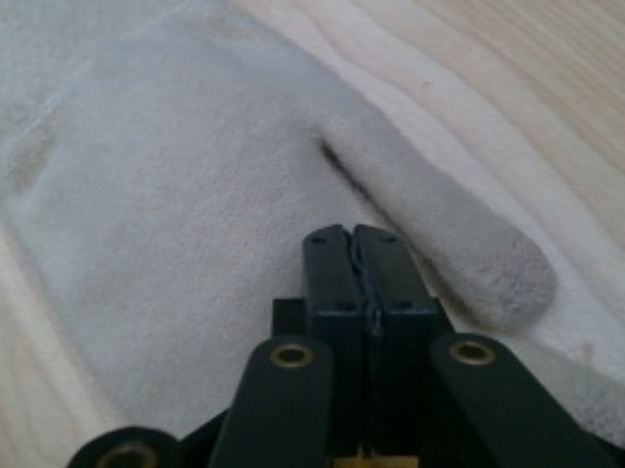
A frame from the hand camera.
### How far from the camera would you say the fleecy cream mitten near column 155, row 184 is?
104 mm

### Can you tell how much farther the camera is from the surface at column 314, row 66 than from the surface at column 252, row 174?
24 mm

### The surface at column 141, row 51 or the surface at column 447, row 25: which one is farther away from the camera?
the surface at column 447, row 25

### What's the camera's distance to the surface at column 421, row 360?
76 mm

### Estimate the distance from the camera to the surface at column 411, row 20.
145 mm

### What's the camera's distance to the surface at column 488, row 172?
131 mm

### Estimate, in the real 3D scene, the distance from the surface at column 252, row 174 to the fleecy cream mitten near column 155, row 184.
19 mm

